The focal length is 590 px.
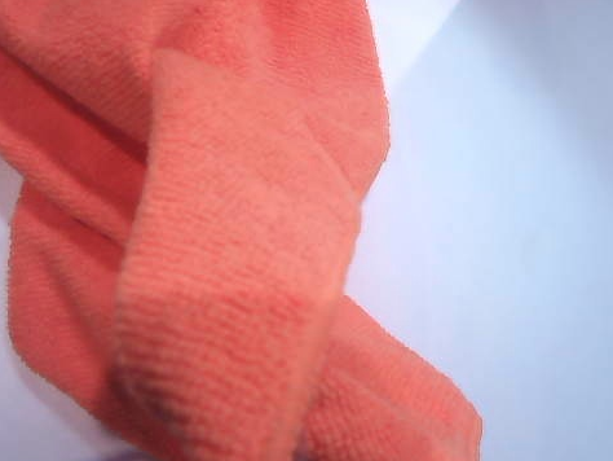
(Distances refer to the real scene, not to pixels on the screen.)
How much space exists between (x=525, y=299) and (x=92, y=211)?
17.8 centimetres

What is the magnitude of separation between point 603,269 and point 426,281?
87mm

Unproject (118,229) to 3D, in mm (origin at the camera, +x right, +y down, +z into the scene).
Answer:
(-56, 0, 177)

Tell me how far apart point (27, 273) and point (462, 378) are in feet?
0.55

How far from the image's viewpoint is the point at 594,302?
26.0 cm

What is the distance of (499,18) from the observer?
275mm

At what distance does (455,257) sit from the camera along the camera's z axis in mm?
248

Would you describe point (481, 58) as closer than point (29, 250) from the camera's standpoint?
No

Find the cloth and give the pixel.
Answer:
[219, 237]

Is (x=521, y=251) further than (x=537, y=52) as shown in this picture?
No

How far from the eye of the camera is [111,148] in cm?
18.4

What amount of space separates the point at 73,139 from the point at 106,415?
8.8 centimetres

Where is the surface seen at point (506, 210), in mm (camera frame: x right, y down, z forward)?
(88, -9, 258)

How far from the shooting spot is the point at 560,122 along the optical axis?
27.3cm

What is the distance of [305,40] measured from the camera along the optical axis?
209mm

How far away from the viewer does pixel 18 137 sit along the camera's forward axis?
18.3cm

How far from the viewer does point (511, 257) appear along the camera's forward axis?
25.4 cm

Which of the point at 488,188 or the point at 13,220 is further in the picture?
the point at 488,188
